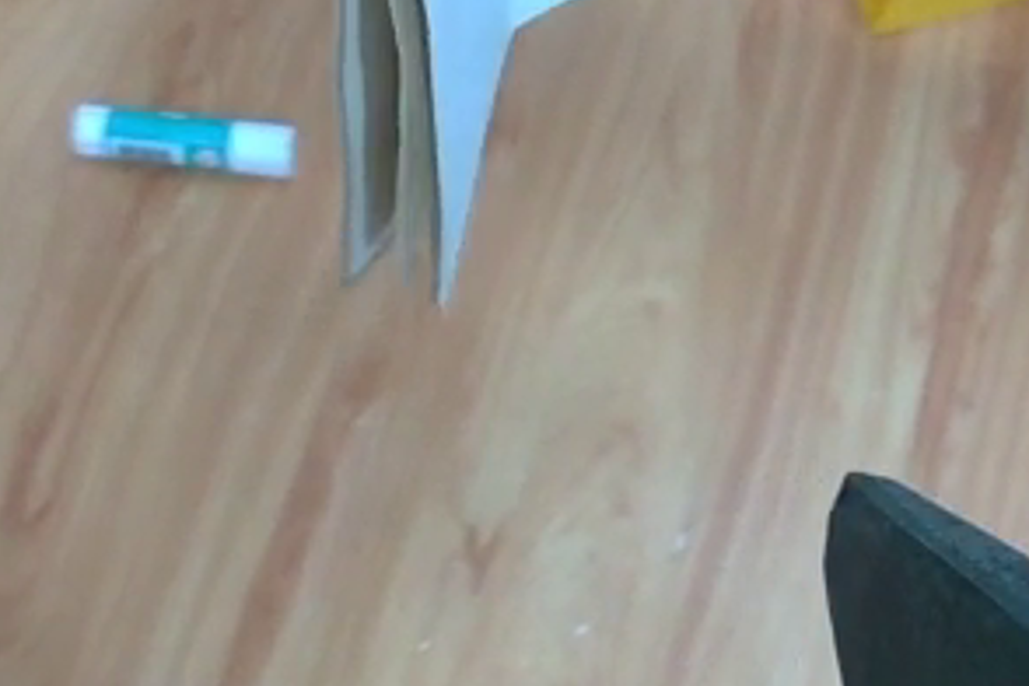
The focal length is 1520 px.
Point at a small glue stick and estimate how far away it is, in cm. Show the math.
Pixel: (138, 138)
Endpoints: (73, 128), (292, 151)
Size in pixels = sqrt((292 - 73)^2 + (151 - 128)^2) = 220 px
True size: about 8.3 cm
Depth = focal length * true size / size in pixels = 1520 * 8.3 / 220 = 57.3 cm
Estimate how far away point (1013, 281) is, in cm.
56.0
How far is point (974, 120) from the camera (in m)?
0.58
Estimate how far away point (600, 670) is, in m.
0.52
